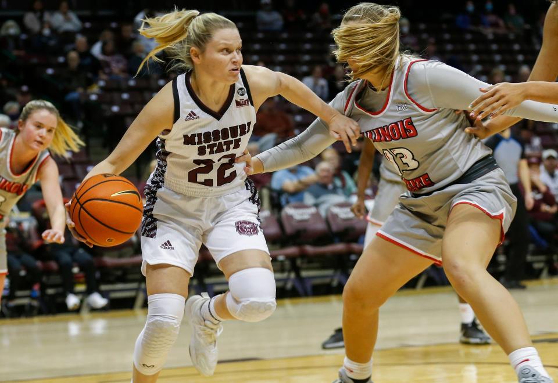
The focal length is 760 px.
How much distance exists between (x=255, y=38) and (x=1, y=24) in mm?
5061

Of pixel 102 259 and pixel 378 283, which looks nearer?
pixel 378 283

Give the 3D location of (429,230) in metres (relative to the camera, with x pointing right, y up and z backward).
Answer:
(0.74, -0.19, -3.78)

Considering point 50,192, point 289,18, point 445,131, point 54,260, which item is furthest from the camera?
point 289,18

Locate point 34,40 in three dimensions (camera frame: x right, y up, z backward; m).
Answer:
(-4.24, 2.61, -13.21)

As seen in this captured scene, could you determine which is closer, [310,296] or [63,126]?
[63,126]

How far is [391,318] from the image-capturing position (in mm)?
7500

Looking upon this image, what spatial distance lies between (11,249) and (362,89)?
5655 millimetres

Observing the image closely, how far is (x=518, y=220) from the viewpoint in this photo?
363 inches

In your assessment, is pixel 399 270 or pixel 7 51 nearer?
pixel 399 270

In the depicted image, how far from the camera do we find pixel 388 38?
3.69 m

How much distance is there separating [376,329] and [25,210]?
6132 mm

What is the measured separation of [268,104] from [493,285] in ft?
29.1

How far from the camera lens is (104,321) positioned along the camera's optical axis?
26.0 feet

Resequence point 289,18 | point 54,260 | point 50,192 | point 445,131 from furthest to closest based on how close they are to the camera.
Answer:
point 289,18 > point 54,260 > point 50,192 > point 445,131

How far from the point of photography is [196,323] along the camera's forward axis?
420cm

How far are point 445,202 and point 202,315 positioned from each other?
1.44 m

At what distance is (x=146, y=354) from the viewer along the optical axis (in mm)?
3617

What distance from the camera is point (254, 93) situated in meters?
3.89

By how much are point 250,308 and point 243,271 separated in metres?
0.18

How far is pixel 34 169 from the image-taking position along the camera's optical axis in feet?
16.7

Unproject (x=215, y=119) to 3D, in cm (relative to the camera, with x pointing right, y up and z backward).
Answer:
(-31, 35, -373)

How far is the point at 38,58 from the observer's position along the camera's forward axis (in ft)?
42.1
